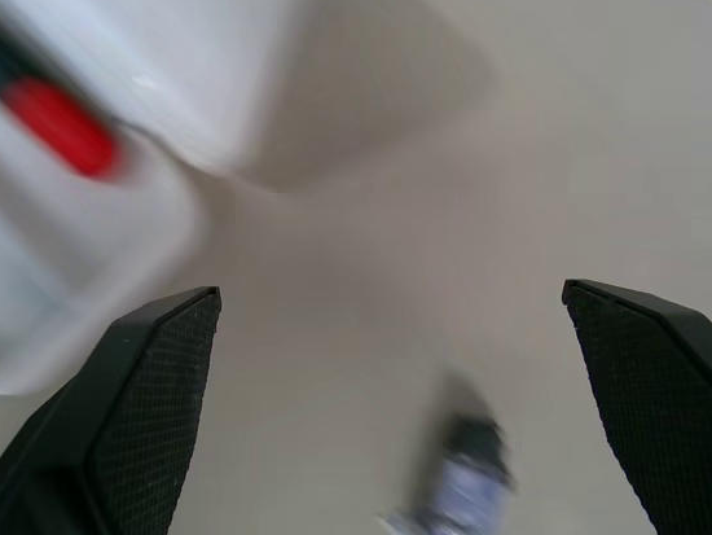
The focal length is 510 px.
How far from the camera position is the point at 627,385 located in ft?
0.264

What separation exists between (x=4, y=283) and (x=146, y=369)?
131mm

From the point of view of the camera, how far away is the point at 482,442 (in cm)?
15.1

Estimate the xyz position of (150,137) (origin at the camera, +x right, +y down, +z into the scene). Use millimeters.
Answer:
(-70, -44, 172)

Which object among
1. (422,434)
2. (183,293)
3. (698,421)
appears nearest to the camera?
(698,421)

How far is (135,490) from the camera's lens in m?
0.063

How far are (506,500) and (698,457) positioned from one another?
0.306 ft

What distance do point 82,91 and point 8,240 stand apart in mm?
57

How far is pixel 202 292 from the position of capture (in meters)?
0.096

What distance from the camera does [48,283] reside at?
6.47 inches

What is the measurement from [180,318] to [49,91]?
13.6 centimetres

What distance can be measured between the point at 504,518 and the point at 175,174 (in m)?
0.148

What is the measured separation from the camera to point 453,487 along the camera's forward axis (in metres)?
0.150

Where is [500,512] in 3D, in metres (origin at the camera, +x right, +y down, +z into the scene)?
(0.042, 0.071, 0.147)

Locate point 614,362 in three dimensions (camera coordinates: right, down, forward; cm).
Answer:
(4.3, 1.6, 8.5)

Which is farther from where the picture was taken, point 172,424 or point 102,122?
point 102,122

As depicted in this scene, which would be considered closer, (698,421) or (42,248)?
(698,421)

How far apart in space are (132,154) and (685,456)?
170 millimetres

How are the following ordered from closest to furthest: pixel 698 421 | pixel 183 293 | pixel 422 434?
pixel 698 421, pixel 183 293, pixel 422 434

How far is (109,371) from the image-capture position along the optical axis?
0.212 feet

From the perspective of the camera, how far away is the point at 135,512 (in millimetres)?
63

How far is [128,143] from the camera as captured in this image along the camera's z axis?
0.172 meters

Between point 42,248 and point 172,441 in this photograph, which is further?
point 42,248
